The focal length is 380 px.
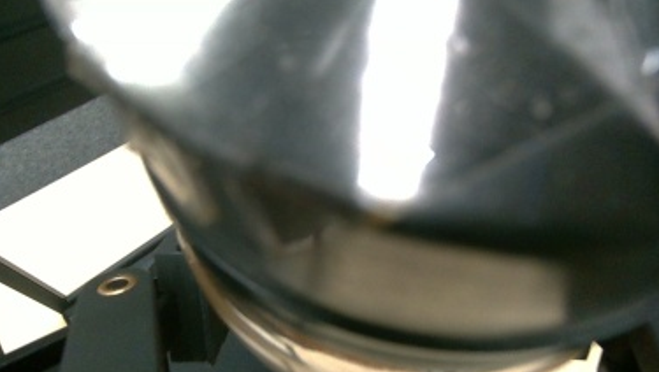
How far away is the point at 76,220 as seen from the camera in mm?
354

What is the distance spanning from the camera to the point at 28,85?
0.17m

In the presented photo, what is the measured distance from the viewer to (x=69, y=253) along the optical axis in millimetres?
334

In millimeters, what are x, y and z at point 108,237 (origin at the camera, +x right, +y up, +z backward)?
(-201, -47, -344)

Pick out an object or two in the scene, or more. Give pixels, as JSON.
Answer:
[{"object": "jar", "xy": [378, 188]}]

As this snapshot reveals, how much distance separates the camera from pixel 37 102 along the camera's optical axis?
0.562 ft

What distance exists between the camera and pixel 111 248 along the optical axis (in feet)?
1.11

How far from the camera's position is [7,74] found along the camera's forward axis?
158 mm

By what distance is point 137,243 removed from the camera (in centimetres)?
34.1

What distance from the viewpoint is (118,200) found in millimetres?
369

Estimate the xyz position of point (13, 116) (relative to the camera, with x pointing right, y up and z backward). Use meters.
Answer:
(-0.141, 0.031, -0.167)
